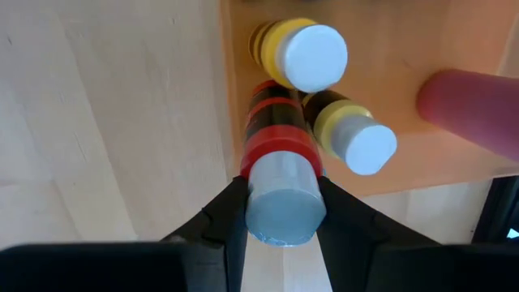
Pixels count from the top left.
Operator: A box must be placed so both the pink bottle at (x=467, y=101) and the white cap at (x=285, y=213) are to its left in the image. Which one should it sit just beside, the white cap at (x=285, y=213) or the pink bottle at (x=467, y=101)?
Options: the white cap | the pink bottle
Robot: the pink bottle
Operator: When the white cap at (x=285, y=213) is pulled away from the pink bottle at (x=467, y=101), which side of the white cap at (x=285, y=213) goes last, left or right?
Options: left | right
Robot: right
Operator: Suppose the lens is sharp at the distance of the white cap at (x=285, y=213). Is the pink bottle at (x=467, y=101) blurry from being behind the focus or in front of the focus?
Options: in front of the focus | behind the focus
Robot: behind the focus
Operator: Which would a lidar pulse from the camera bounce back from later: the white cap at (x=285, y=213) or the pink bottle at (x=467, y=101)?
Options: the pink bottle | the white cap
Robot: the pink bottle
